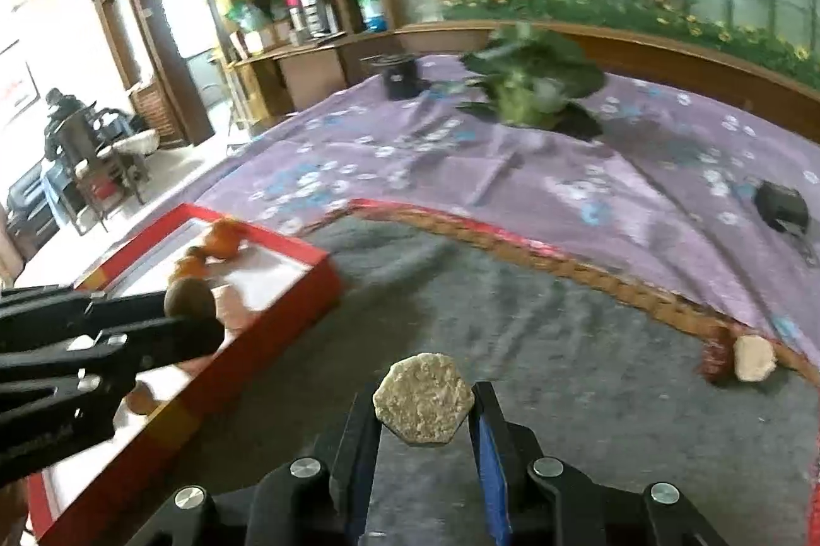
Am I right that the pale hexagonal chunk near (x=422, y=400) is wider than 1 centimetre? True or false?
True
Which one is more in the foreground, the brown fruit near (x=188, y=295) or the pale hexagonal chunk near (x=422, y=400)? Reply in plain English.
That's the pale hexagonal chunk.
